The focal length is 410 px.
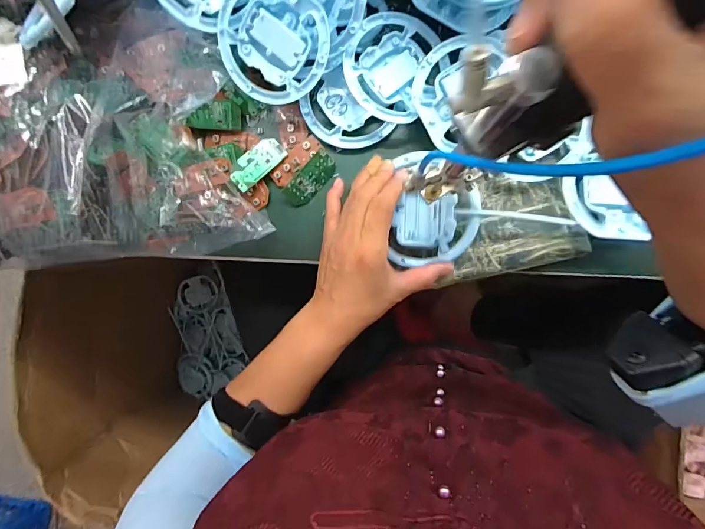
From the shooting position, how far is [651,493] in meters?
0.201

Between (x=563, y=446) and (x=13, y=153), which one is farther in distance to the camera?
(x=13, y=153)

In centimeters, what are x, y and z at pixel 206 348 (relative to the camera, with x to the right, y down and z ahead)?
(-40.8, 23.4, 113.7)

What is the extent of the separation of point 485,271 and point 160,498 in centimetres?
33.6

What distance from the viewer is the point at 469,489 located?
22.3 centimetres

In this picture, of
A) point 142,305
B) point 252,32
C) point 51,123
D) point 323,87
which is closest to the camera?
point 51,123

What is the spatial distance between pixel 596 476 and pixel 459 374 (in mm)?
198

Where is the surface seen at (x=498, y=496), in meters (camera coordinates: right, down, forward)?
(0.077, 0.122, 0.215)

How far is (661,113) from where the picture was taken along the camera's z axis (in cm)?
10.5

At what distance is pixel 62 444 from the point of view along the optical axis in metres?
0.659

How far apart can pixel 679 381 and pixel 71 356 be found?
0.873 m

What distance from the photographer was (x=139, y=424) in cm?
95.5

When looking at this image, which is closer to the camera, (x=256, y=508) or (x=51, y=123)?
(x=256, y=508)

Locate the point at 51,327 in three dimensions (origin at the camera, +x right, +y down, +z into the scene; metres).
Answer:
(-0.503, 0.105, 0.677)

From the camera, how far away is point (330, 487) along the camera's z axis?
23.1 centimetres

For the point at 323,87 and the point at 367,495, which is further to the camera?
the point at 323,87

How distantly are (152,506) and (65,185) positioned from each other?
0.263 metres

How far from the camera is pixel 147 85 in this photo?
0.400m

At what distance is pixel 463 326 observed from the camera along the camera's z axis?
31.41 inches

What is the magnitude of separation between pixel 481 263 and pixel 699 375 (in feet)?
0.703

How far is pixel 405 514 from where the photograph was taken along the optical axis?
0.728 ft

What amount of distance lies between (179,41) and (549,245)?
413 millimetres

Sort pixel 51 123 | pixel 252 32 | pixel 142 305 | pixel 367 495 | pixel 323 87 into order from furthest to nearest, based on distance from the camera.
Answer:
pixel 142 305
pixel 323 87
pixel 252 32
pixel 51 123
pixel 367 495
